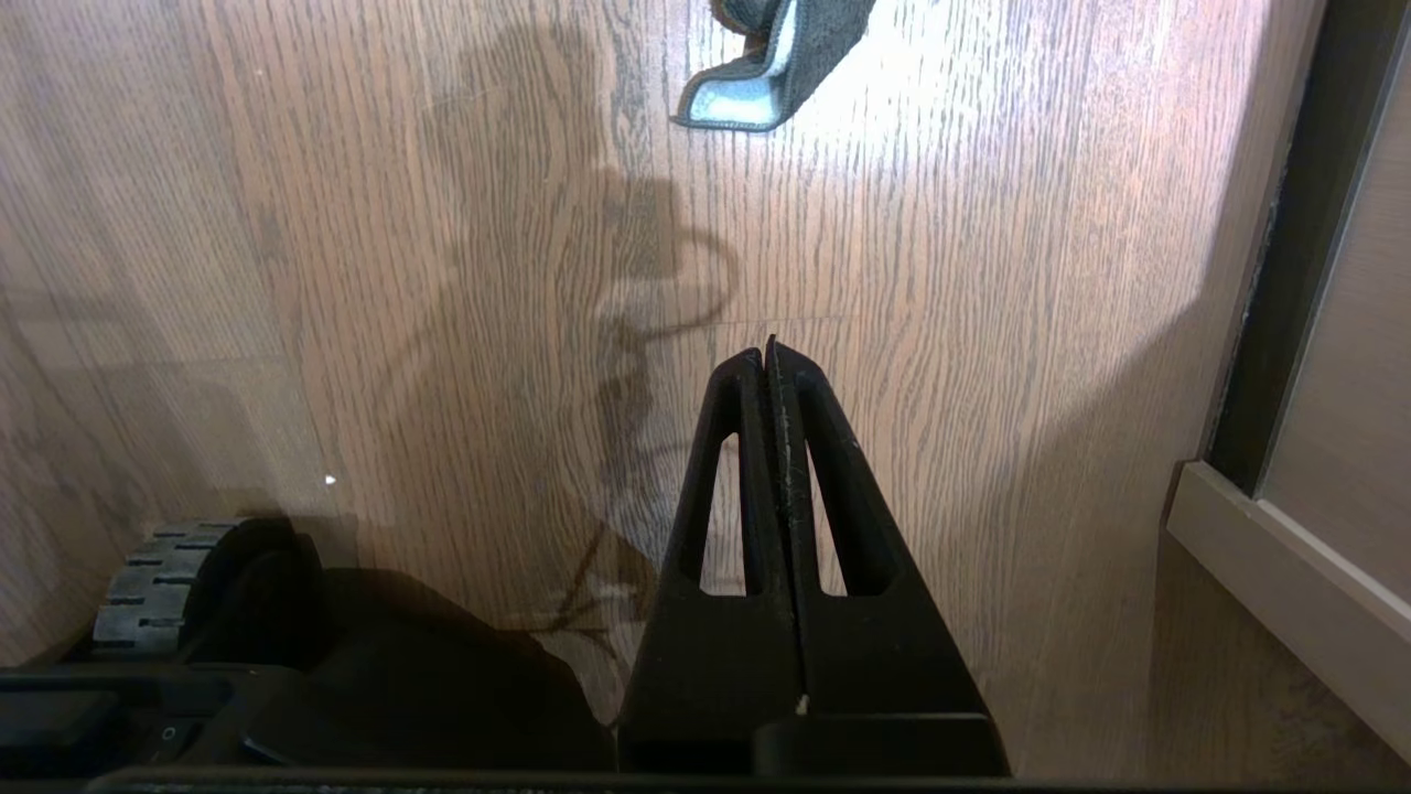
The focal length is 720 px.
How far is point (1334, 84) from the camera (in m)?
0.381
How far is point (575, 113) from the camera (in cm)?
41.0
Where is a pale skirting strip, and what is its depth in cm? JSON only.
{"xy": [1280, 597], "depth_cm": 41.2}
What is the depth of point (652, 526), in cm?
51.8
